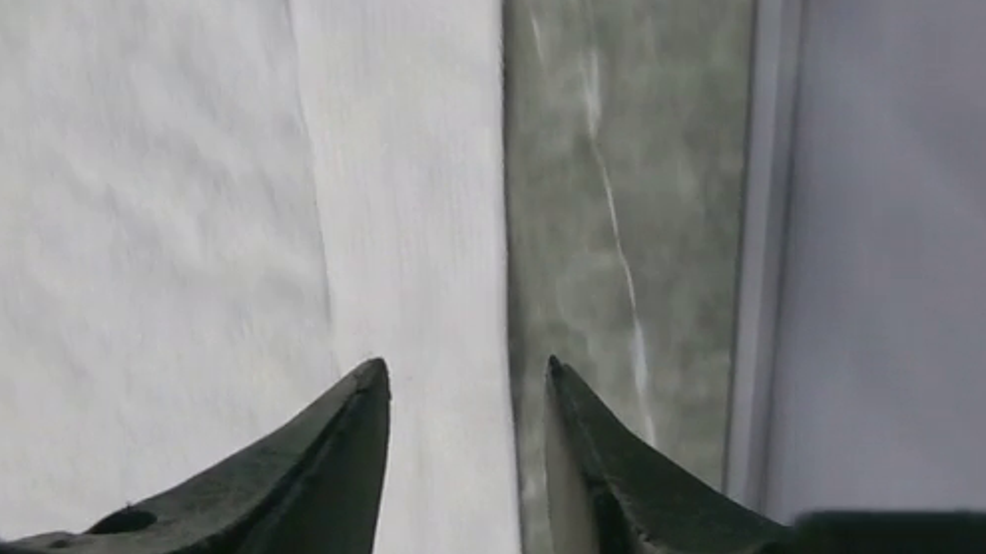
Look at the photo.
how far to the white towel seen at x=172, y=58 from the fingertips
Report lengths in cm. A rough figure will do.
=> Something like 20 cm.
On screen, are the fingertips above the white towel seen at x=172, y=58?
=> No.
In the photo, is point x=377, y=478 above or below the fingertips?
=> In the photo, point x=377, y=478 is below the fingertips.
